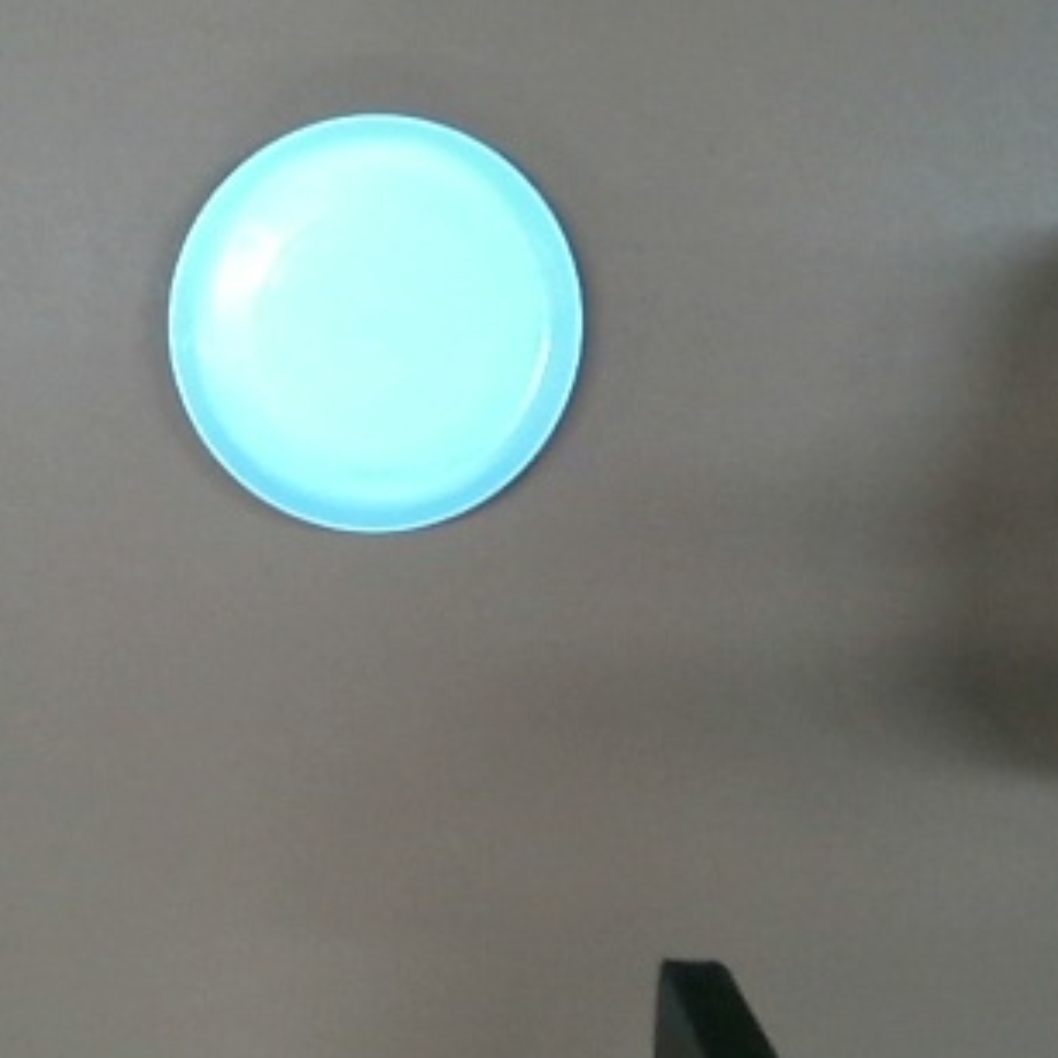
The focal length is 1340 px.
So how far away from us is the pale blue plate near (377, 284) in this picture, in centimeters? A rough figure will do.
61 cm.

Hey, how wide's the pale blue plate near (377, 284), in centimeters? A rough figure will do.
18 cm.

